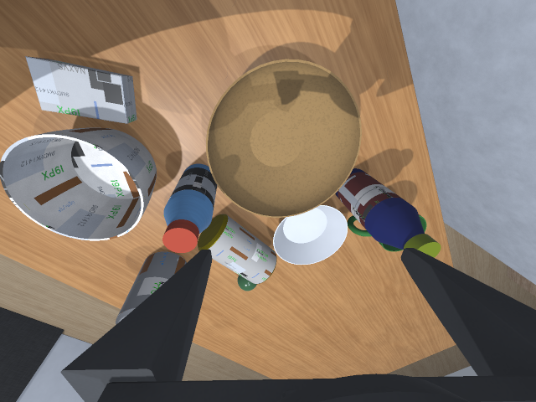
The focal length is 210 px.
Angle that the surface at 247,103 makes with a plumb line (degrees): 49 deg
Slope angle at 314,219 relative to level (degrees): 0 deg
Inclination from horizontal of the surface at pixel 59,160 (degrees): 80 deg
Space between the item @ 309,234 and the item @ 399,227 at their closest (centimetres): 1.1 centimeters
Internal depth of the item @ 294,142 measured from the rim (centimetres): 5.7 centimeters
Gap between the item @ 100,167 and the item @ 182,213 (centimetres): 2.3 centimeters
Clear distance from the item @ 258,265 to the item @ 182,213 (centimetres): 3.3 centimeters
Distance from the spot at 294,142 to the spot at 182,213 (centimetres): 17.7 centimeters
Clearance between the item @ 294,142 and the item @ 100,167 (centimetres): 7.1 centimeters
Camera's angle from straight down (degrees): 32 deg
